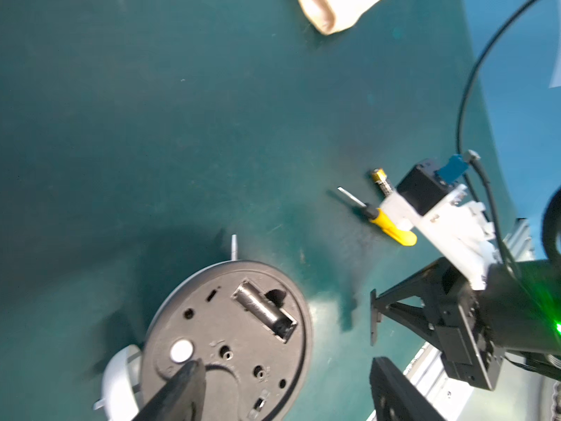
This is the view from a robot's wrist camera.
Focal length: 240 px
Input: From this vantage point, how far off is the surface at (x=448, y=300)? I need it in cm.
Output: 16.9
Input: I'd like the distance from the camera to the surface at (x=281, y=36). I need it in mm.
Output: 248
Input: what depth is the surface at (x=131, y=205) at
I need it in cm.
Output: 17.7
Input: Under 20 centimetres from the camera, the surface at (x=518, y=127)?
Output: no
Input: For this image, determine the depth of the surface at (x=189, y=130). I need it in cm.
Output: 20.0
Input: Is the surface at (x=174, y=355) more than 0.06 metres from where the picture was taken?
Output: yes
